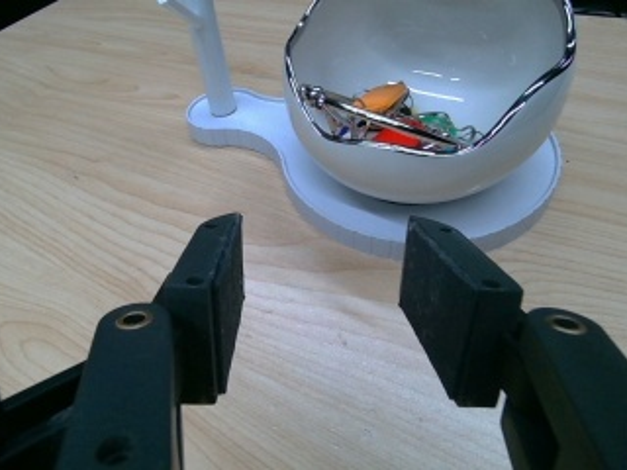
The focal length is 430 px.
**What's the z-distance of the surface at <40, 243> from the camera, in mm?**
About 265 mm.

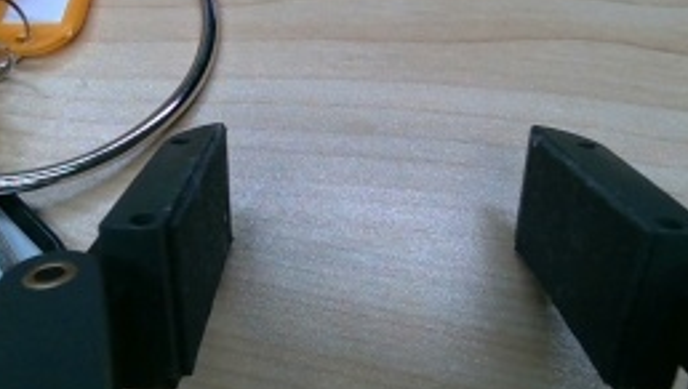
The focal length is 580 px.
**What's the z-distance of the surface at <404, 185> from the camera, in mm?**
About 115 mm.

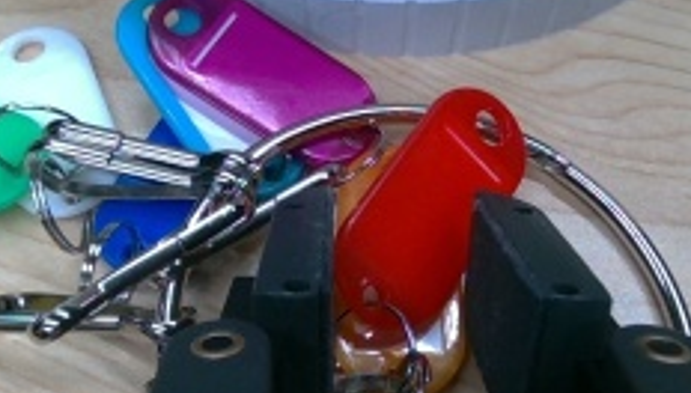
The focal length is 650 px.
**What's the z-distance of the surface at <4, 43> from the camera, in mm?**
About 141 mm.

